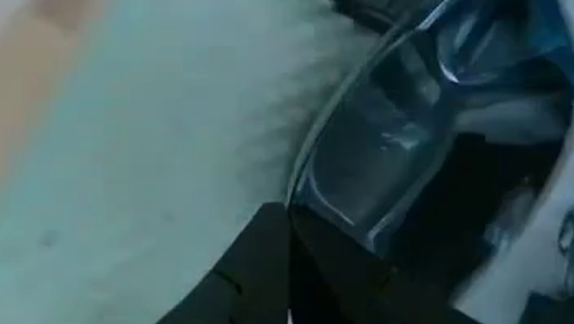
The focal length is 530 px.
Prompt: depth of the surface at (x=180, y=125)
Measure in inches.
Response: About 8in.

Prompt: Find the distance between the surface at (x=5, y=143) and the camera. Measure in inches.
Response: Depth: 11in.

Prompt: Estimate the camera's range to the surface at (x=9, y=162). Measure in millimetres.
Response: About 289mm.

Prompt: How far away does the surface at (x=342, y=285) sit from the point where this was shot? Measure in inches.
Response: It's about 3in away.

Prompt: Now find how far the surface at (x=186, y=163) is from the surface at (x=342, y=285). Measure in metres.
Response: Around 0.14m.

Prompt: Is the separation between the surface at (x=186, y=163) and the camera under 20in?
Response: Yep.

